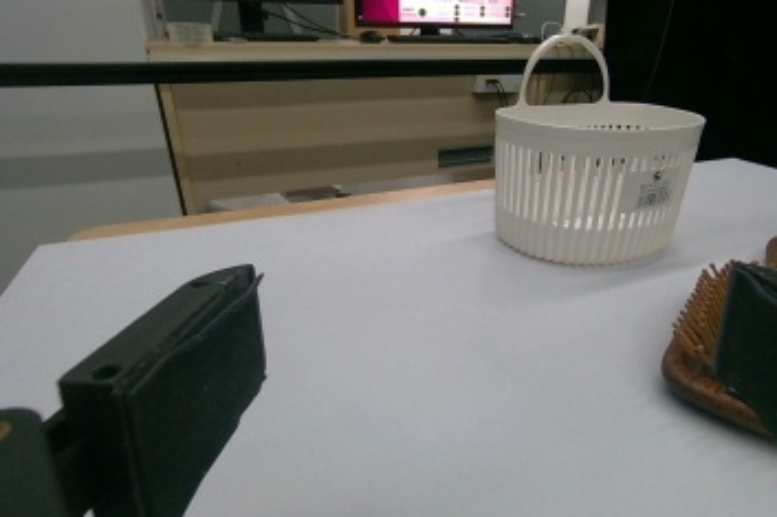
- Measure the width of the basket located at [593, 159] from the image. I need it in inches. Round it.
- 6 inches
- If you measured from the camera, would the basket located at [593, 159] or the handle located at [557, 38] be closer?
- The basket
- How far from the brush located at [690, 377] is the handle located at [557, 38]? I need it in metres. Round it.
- 0.28 metres
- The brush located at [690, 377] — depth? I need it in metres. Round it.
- 0.22 metres
